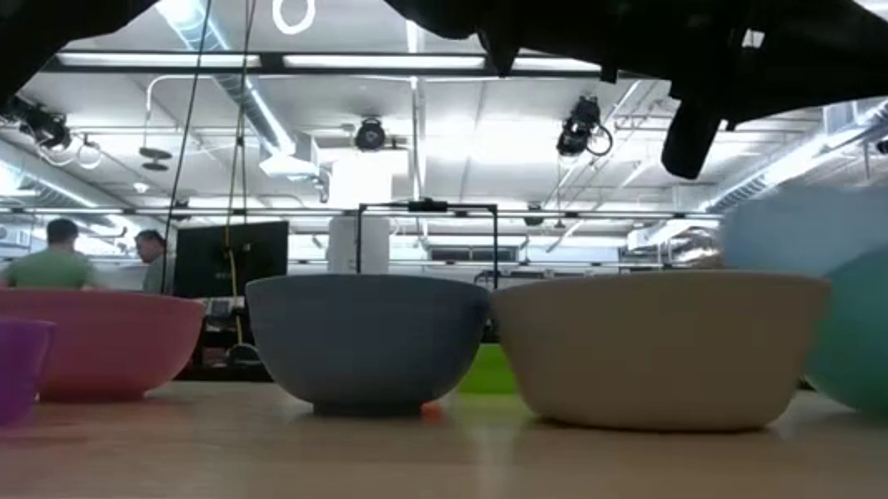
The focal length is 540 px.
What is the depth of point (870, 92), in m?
0.275
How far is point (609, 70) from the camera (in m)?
0.319
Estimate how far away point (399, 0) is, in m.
0.353
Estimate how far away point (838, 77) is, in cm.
28.0
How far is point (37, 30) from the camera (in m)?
0.368
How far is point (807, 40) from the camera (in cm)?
25.3
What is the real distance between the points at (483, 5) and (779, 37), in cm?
17.1
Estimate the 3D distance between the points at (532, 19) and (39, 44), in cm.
33.6
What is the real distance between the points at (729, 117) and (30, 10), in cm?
44.5
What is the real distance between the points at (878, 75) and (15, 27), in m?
0.511
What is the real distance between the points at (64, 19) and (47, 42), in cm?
2.2
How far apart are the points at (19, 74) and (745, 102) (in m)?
0.470
